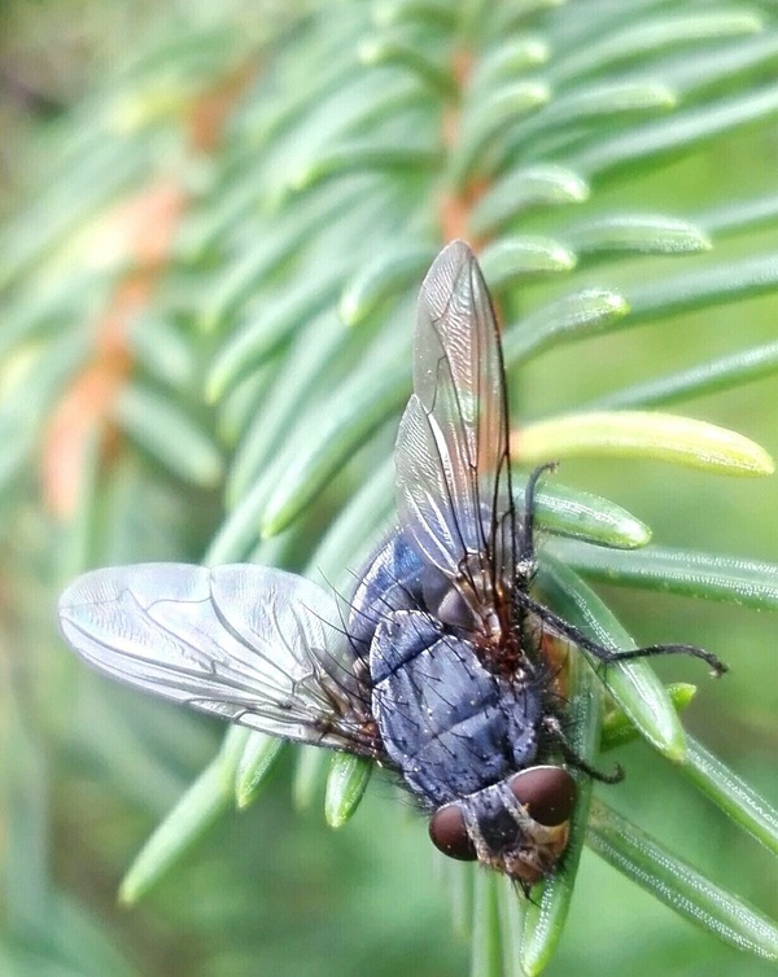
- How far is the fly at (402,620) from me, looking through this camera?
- Approx. 4.2 cm.
